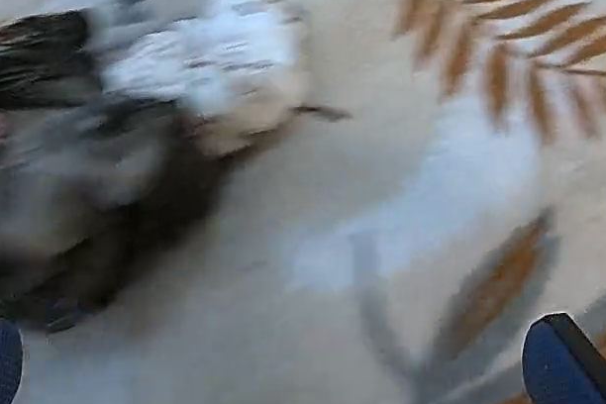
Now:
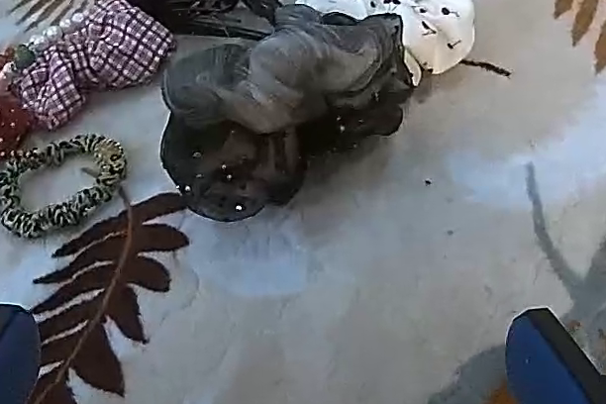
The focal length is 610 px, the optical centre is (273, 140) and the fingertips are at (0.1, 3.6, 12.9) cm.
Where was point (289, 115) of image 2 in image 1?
[75, 233]
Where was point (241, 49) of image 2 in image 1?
[17, 171]
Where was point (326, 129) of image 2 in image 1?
[138, 223]
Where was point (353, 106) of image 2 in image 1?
[147, 209]
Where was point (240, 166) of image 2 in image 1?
[51, 279]
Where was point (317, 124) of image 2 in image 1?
[128, 219]
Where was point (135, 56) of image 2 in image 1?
out of view
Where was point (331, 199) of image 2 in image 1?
[155, 296]
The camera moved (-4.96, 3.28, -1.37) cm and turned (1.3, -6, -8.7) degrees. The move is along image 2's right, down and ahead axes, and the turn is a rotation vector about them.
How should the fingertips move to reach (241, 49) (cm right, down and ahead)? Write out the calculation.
Match in image 1: (17, 171)
Lens distortion: too large to triangulate
Estimated depth ≈ 19.1 cm
Right of the camera = (x - centre x) · depth / focal length = (241 - 273) · 19.1 / 610 = -1.0 cm
Down from the camera = (y - centre y) · depth / focal length = (49 - 140) · 19.1 / 610 = -2.8 cm
Offset = (right, down, depth) - fingertips = (-1.0, -2.8, 19.1) - (0.1, 3.6, 12.9) = (-1.1, -6.4, 6.2) cm
Between the fingers? no
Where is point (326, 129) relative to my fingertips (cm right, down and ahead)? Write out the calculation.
Match in image 1: (138, 223)
Lens distortion: small
With the camera's turn undone = (138, 223) rotated by (-1.3, 6, 8.7) degrees = (191, 219)
Shift in x = 191 - 326 = -135 px
Pixels from centre = 191 - 273 = -82 px
Depth = (focal length · move right - pixels from centre · move ahead) / shift = (610 · (-4.96) - (-82) · (-1.37)) / (-135) = (-3025.6 - 112.34) / (-135) = -3137.94 / (-135) = 23.2 cm
Right of the camera = (x - centre x) · depth / focal length = (326 - 273) · 23.2 / 610 = 2.0 cm
Down from the camera = (y - centre y) · depth / focal length = (129 - 140) · 23.2 / 610 = -0.4 cm
Offset = (right, down, depth) - fingertips = (2.0, -0.4, 23.2) - (0.1, 3.6, 12.9) = (1.9, -4.0, 10.3) cm
Between the fingers? no
